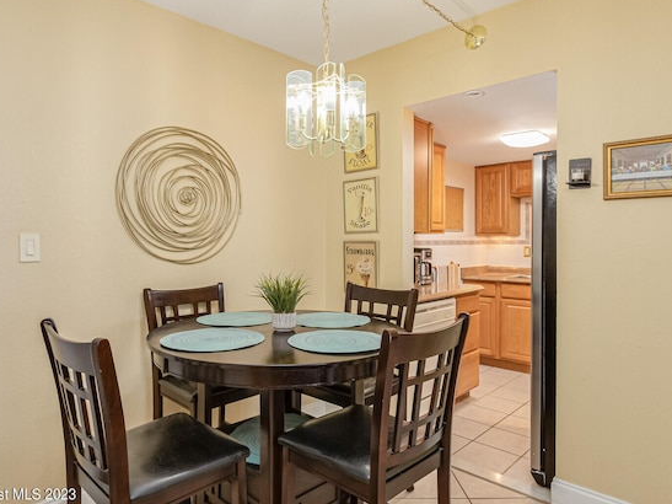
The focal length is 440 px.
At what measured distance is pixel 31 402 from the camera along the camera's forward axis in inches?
73.3

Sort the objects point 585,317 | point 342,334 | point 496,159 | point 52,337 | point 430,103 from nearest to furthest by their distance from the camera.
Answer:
point 52,337 → point 342,334 → point 585,317 → point 430,103 → point 496,159

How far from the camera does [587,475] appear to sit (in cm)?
208

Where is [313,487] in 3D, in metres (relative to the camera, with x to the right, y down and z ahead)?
(-0.09, 0.92, 1.72)

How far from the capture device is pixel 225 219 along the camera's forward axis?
2638 mm

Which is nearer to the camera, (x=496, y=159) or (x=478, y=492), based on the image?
(x=478, y=492)

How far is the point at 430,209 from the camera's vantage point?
3345 millimetres

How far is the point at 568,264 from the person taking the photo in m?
2.16

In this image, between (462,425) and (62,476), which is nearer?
(62,476)

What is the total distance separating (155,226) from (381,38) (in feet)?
5.85

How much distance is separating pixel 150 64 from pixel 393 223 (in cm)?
169

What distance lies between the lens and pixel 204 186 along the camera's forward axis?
253 centimetres

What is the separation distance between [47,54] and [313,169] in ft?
5.78

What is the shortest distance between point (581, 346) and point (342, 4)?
2086 millimetres

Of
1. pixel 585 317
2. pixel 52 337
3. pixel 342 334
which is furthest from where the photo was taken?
pixel 585 317

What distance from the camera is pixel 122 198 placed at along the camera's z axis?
2166 mm

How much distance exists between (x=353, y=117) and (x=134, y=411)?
1.82 m

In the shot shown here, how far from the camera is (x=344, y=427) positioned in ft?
5.23

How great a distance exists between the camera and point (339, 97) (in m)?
1.91

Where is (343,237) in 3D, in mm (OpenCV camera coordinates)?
(50, -103, 3203)

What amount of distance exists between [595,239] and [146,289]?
216 centimetres

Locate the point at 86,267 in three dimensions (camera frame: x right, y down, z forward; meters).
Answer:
(-1.19, 0.07, 2.04)
